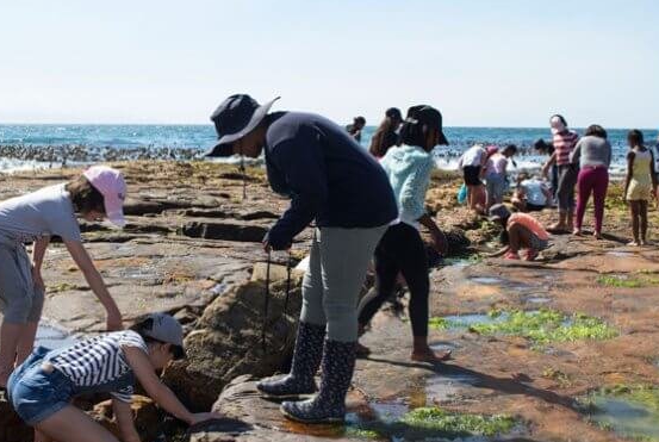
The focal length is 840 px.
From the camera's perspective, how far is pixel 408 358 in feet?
20.7

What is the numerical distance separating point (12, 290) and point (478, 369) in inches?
128

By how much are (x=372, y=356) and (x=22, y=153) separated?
4182 centimetres

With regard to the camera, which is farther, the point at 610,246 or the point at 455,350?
the point at 610,246

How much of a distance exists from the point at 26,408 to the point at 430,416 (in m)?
2.30

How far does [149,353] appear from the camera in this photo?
461 cm

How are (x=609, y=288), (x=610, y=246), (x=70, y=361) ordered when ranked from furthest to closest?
(x=610, y=246) > (x=609, y=288) > (x=70, y=361)

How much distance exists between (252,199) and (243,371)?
35.4 ft

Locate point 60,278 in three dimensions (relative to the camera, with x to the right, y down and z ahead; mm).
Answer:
(-2819, 599, 8744)

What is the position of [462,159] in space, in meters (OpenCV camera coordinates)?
(2.44, -1.13, 15.51)

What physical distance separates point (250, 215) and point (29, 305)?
855 centimetres

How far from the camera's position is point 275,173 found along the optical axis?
4509 mm

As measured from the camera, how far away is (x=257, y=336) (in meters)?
6.05

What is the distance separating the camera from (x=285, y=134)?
14.1 feet

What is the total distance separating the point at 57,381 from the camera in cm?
448

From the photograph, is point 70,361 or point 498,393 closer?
point 70,361

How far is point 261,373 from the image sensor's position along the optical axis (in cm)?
597

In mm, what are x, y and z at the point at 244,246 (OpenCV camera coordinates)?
(-1141, 338, 11325)

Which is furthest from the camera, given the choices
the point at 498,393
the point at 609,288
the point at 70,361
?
the point at 609,288

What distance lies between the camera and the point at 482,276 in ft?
32.6

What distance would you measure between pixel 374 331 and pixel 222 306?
1599 millimetres

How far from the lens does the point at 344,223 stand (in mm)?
4480

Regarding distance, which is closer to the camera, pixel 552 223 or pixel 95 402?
pixel 95 402
